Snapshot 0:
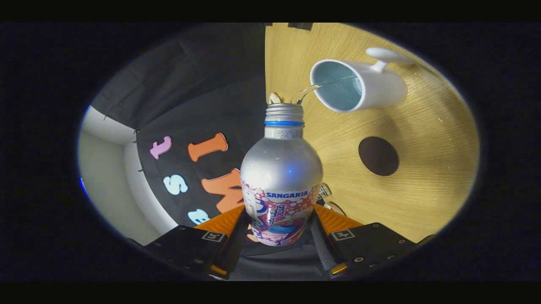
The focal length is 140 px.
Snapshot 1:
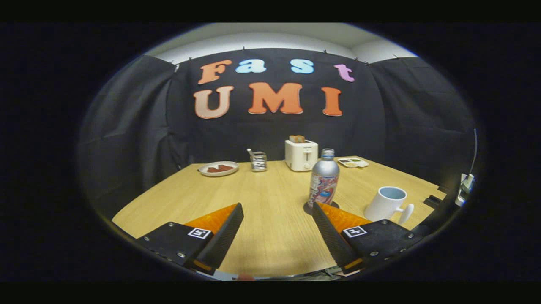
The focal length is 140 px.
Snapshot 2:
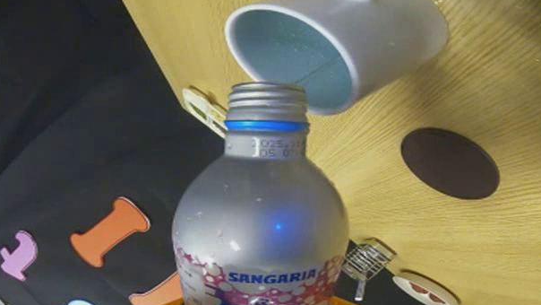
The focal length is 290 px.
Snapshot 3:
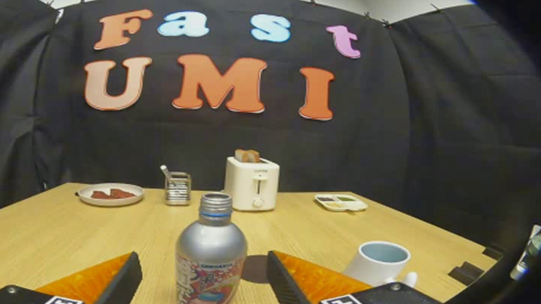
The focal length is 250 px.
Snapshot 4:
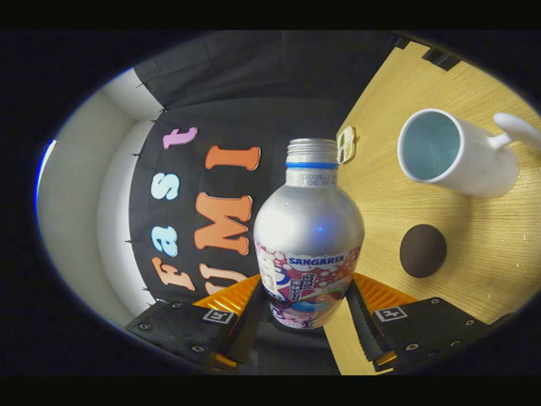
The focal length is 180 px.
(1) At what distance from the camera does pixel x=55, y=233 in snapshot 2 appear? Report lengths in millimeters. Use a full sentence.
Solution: The photo places pixel x=55, y=233 in snapshot 2 at a depth of 609 mm.
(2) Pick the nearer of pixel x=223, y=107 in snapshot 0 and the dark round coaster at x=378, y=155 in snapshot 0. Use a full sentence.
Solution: Comparing how far pixel x=223, y=107 in snapshot 0 and the dark round coaster at x=378, y=155 in snapshot 0 are from the camera, the nearer is the dark round coaster at x=378, y=155 in snapshot 0.
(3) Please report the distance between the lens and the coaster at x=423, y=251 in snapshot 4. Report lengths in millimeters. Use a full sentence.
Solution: The z-distance from the camera to the coaster at x=423, y=251 in snapshot 4 is 131 mm.
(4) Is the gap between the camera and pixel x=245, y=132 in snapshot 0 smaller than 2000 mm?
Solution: yes
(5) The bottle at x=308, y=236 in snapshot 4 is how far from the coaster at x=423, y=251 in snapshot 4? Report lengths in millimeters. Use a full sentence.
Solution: The 3D distance between the coaster at x=423, y=251 in snapshot 4 and the bottle at x=308, y=236 in snapshot 4 comes to 148 mm.
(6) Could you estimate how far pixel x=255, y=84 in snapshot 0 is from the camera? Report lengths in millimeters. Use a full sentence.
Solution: From where the picture was taken, pixel x=255, y=84 in snapshot 0 is about 661 mm away.
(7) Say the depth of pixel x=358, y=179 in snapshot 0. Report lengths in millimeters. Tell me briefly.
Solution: The depth of pixel x=358, y=179 in snapshot 0 is 227 mm.
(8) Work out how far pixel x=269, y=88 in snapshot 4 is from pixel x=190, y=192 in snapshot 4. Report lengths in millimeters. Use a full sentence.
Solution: The direct distance between pixel x=269, y=88 in snapshot 4 and pixel x=190, y=192 in snapshot 4 works out to 641 mm.
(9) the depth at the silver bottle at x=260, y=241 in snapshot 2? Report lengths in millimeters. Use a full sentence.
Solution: The camera sees the silver bottle at x=260, y=241 in snapshot 2 at a depth of 76 mm.
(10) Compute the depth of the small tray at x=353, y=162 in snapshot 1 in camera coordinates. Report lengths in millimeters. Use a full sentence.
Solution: From the lens, the small tray at x=353, y=162 in snapshot 1 is about 650 mm away.
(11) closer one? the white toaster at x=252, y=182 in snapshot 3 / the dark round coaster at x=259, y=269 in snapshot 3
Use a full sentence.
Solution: For the white toaster at x=252, y=182 in snapshot 3 versus the dark round coaster at x=259, y=269 in snapshot 3, closer to the camera is the dark round coaster.
